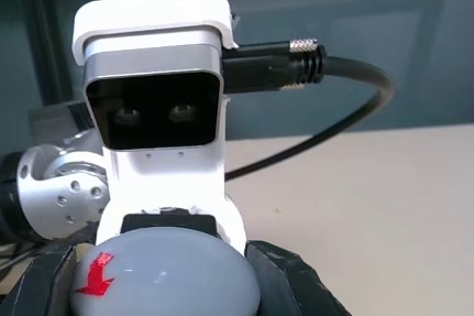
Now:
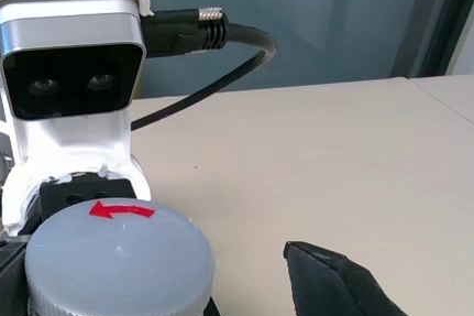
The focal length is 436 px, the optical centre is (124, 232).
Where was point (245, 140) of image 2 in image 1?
[328, 181]
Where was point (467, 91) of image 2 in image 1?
out of view
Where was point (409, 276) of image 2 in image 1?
out of view
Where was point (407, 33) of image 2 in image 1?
out of view
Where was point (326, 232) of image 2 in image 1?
[421, 282]
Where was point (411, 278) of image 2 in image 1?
out of view
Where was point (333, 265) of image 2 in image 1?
on the gripper
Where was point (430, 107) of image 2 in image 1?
out of view
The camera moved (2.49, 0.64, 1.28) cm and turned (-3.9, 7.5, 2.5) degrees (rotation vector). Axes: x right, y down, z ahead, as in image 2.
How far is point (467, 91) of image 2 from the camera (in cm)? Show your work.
In image 1: out of view, so can't triangulate
Depth by eye ≈ 62.2 cm
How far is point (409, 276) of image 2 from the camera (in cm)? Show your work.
In image 1: out of view, so can't triangulate
Depth by eye ≈ 34.9 cm
